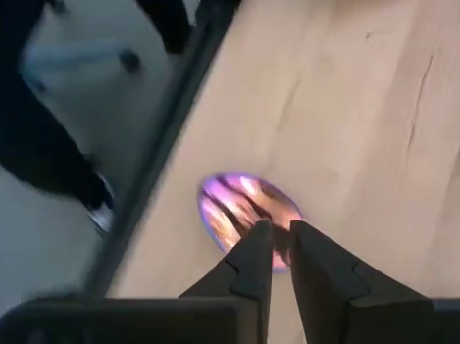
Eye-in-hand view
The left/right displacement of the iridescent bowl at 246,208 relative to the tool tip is 0.6 in left.
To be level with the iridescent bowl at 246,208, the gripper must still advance 1.9 in.
